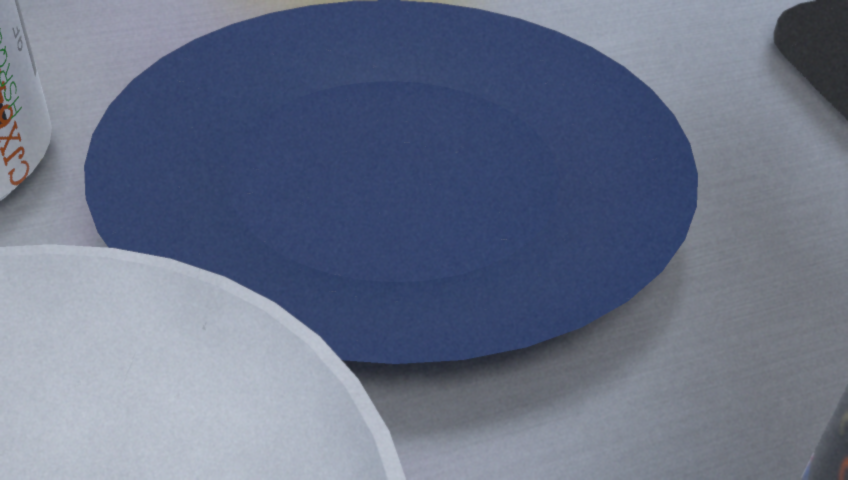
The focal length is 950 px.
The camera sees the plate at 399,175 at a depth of 29.0 cm.
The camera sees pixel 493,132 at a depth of 31.0 cm.
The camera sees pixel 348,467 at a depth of 17.9 cm.
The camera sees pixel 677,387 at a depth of 23.5 cm.
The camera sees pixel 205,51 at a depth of 32.2 cm.
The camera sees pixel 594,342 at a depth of 24.6 cm.
